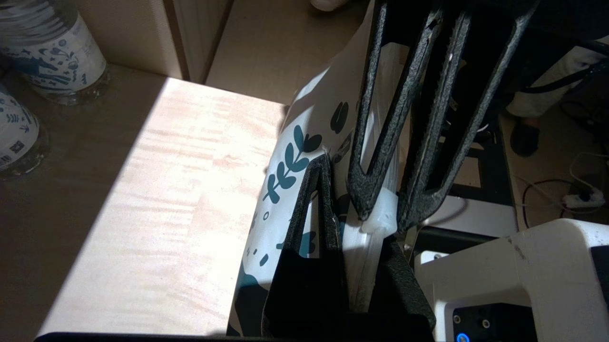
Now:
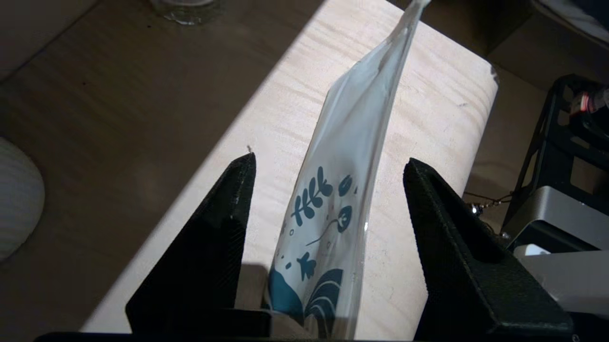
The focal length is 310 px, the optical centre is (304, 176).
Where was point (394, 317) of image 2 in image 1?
out of view
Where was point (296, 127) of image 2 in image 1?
[141, 243]
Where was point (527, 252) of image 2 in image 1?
[422, 260]
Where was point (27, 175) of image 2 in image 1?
out of view
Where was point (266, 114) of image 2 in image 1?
[108, 241]
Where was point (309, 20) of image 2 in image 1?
[139, 132]
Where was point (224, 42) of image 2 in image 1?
[54, 183]
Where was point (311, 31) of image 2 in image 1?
[143, 142]
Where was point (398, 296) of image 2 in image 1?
out of view
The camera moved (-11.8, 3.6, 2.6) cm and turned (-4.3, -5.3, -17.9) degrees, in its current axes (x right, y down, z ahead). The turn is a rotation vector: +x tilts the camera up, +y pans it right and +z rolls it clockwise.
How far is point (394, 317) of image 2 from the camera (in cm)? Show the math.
In image 1: out of view, so can't triangulate
Depth ~ 22.3 cm
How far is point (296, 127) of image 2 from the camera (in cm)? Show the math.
In image 1: (141, 243)
Lens distortion: small
Without the rotation = (141, 243) rotated by (4.3, 5.3, 17.9) degrees = (168, 171)
Parallax in x = 168 - 296 = -128 px
Pixels from centre = 168 - 304 = -136 px
Depth = (focal length * move right - pixels from centre * move ahead) / parallax = (310 * (-11.8) - (-136) * 2.6) / (-128) = (-3658 - (-353.6)) / (-128) = -3304.4 / (-128) = 25.8 cm
